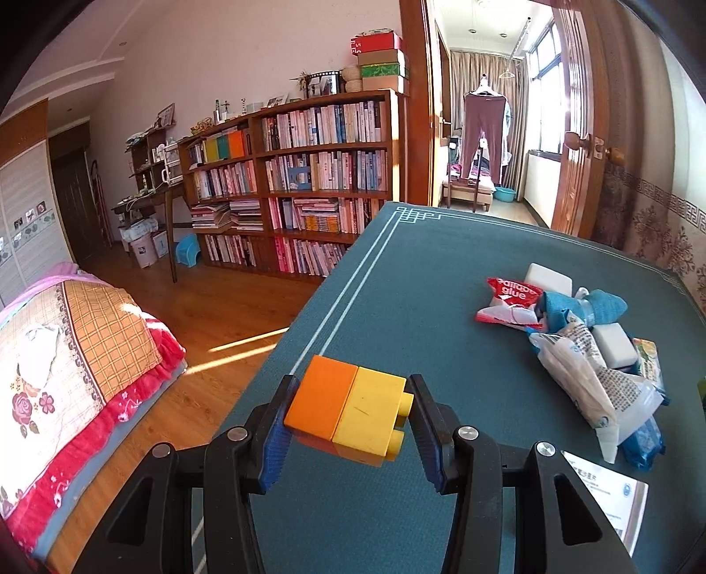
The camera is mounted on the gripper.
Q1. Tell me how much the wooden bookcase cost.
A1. I can't tell its price from the photo.

Q2. How far apart are the toy block at (349, 409) and the red glue packet at (510, 300) in real space, point to point?
A2. around 8.5 in

Q3. Find the distance between the point at (444, 402) and the camera.
A3. around 7.4 in

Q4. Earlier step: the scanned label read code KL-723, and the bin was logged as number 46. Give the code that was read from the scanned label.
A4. KL-723

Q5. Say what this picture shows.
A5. A gripper holds an orange and yellow block above a dark green table, in a room with a bookcase and a bed.

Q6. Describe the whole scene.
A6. A black two-fingered gripper holds an orange and yellow block over a dark green tabletop, with packets, a blue cloth-like item and white objects grouped on the right. Behind the table are a wooden bookcase full of books and an open door leading to a bright space where clothes hang. A bed with a patterned cover stands on the wooden floor at the left.

